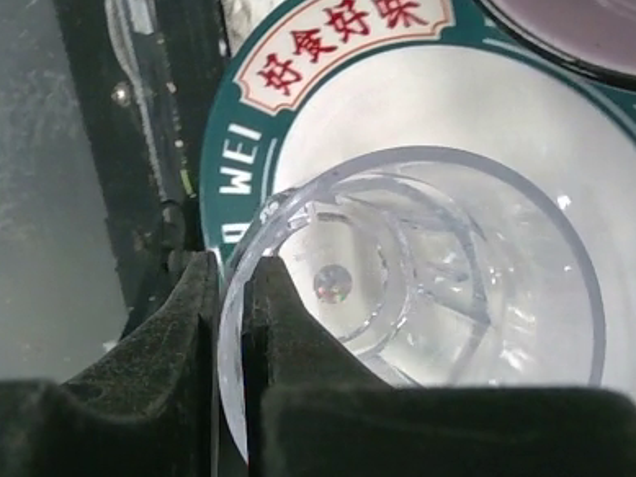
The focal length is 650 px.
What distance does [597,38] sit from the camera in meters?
0.100

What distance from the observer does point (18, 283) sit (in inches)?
19.10

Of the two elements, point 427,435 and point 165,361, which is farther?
point 165,361

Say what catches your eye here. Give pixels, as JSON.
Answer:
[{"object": "clear glass", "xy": [447, 265]}]

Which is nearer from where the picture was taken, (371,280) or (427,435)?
(427,435)

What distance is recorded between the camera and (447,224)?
21.4 cm

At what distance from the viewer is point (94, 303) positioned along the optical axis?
0.415 metres

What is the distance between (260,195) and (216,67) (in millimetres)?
63

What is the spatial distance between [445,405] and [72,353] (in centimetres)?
47.1

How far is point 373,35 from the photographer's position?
196mm

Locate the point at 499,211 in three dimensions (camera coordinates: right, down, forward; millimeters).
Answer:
(55, -9, 202)

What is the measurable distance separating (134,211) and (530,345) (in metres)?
0.221

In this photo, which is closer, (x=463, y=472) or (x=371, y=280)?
(x=463, y=472)

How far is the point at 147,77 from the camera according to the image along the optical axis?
30.2cm

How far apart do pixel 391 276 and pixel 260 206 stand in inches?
2.39

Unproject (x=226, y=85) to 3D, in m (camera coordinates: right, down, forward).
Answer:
(-0.033, -0.055, 0.227)

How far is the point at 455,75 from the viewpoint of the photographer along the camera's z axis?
0.190 metres

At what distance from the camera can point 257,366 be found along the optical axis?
87 millimetres
